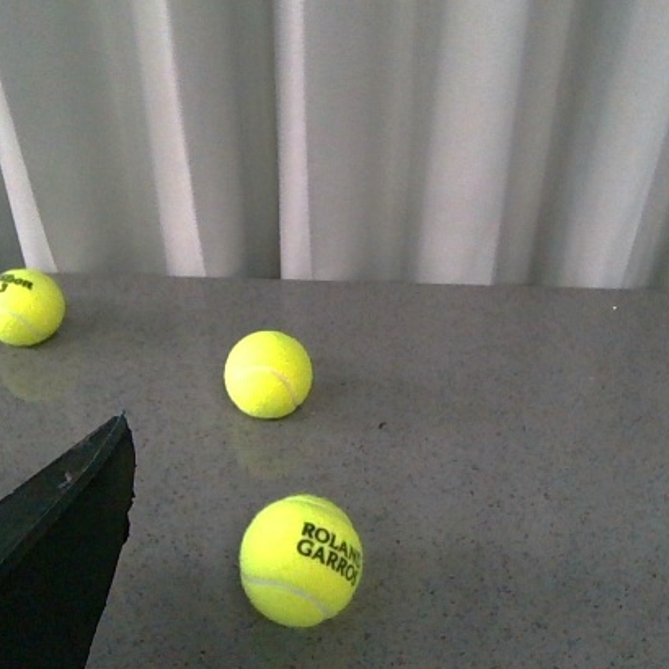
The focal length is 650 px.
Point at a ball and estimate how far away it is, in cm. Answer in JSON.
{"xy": [302, 547], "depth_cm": 33.3}
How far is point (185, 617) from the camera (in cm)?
36.5
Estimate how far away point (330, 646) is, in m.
0.35
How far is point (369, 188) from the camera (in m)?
0.69
